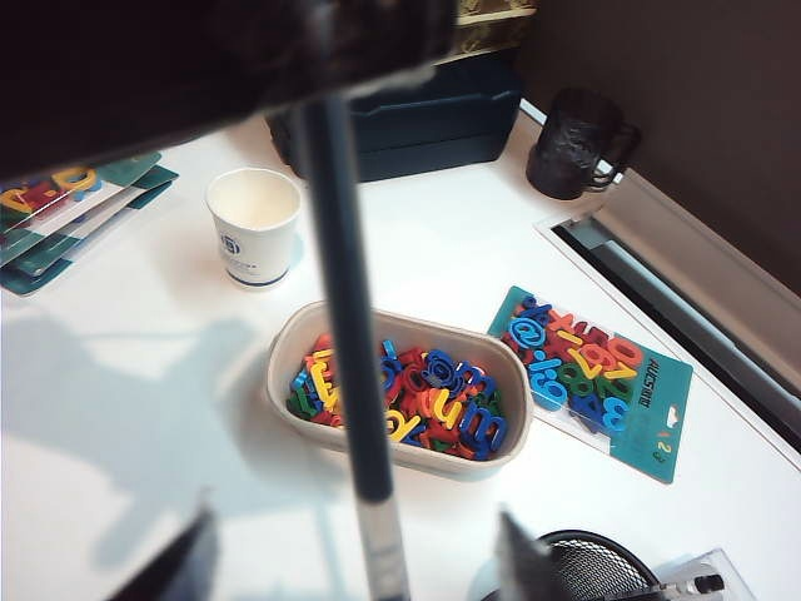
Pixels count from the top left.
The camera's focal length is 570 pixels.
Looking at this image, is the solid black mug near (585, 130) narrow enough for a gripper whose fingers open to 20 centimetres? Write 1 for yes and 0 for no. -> 1
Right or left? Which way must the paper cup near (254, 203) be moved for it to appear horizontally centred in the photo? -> right
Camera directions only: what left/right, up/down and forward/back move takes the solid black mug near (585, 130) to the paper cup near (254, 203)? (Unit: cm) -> 31.7 to the left; 9.6 down; 11.6 back
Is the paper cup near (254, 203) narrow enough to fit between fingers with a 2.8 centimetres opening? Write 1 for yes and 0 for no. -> 0
